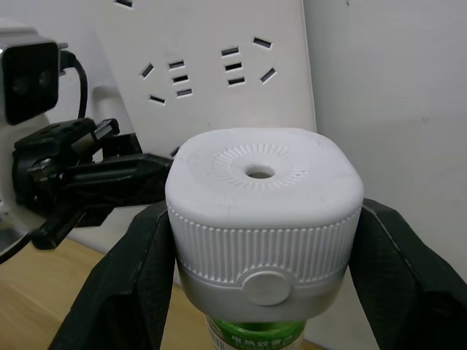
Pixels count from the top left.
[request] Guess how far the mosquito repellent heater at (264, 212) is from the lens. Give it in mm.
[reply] 67 millimetres.
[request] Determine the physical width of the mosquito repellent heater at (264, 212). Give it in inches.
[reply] 1.9 inches.
